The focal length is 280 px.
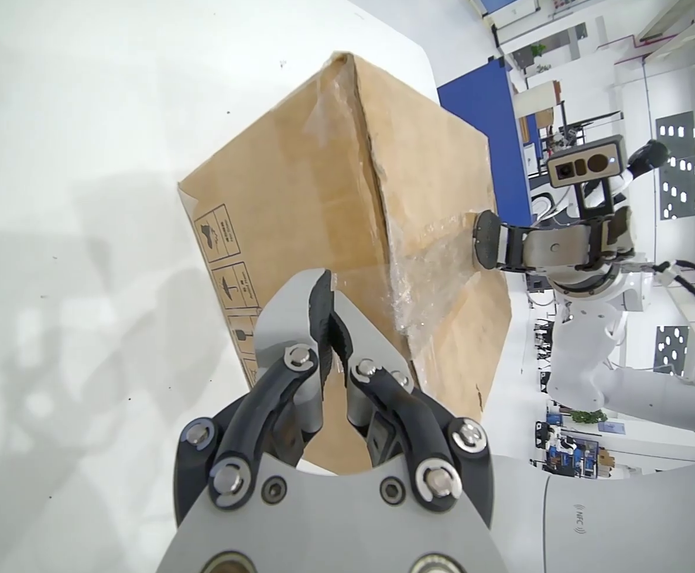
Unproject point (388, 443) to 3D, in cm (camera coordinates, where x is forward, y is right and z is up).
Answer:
(7.7, 1.2, -4.4)

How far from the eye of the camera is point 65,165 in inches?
5.90

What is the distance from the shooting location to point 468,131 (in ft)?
0.875

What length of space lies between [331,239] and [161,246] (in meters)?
0.135

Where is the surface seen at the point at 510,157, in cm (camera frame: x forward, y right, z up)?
(96.3, 55.0, 43.5)

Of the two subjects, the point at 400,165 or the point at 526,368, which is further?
the point at 526,368

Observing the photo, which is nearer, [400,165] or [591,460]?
[400,165]

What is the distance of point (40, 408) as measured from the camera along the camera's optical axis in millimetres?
129

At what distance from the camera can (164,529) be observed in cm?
16.8

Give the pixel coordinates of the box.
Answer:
(321, 184)

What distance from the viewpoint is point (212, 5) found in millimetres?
238

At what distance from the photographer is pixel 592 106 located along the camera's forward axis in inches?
218.65

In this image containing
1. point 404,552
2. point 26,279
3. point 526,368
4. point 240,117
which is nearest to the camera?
point 404,552

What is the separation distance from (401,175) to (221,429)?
130mm

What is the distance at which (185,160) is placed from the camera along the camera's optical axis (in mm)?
210

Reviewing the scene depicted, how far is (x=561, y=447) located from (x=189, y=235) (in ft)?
26.262

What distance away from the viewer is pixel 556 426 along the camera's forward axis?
6.122 metres
